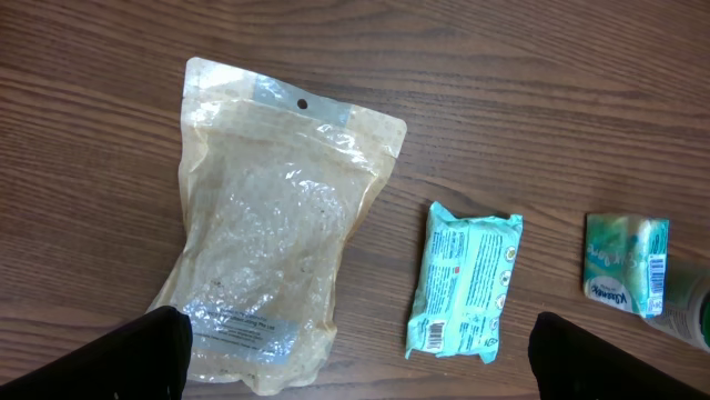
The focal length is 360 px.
The remaining forward travel before the fingers are even with the teal wipes pack located at (x=472, y=243) is 16.2 centimetres.
The lateral offset of the teal wipes pack located at (x=472, y=243) from the gripper fingertips is 8.9 centimetres to the right.
